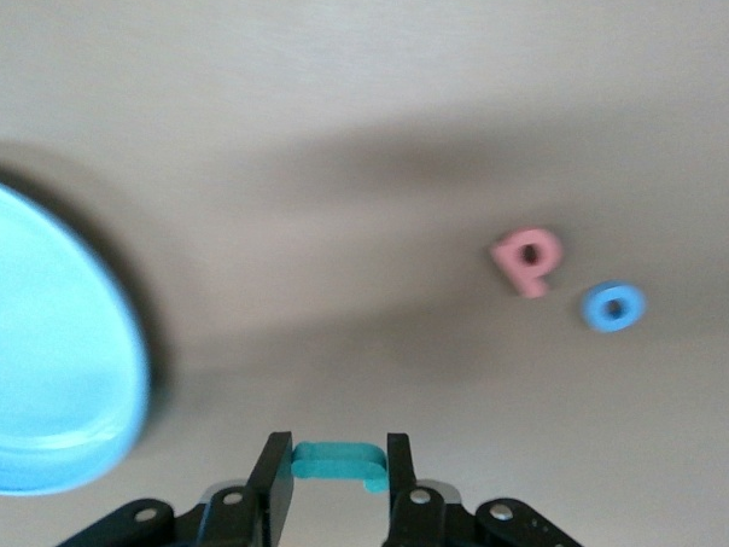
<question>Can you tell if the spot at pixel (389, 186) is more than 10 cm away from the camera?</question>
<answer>Yes</answer>
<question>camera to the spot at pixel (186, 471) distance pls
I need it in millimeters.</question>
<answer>Around 290 mm</answer>
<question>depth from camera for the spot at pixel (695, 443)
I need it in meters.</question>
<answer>Around 0.257 m</answer>
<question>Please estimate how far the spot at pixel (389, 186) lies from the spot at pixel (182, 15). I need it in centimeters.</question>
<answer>Around 11.3 cm</answer>
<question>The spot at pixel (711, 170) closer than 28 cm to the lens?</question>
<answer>Yes</answer>
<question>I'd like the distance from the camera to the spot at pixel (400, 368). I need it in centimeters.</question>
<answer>Around 25.3 cm</answer>
